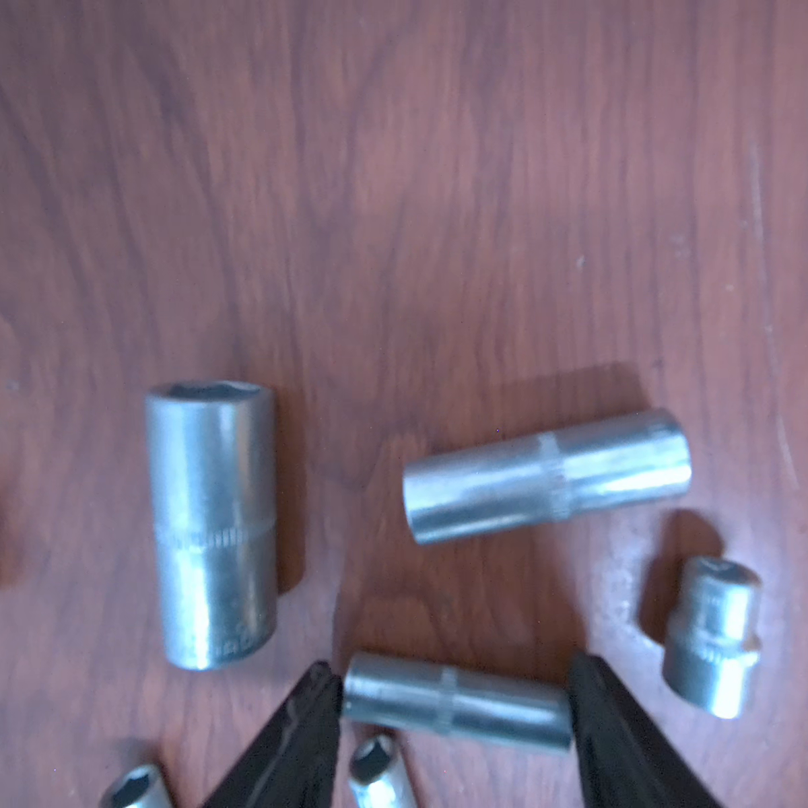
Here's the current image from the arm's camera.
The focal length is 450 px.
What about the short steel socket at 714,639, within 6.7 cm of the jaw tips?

Yes.

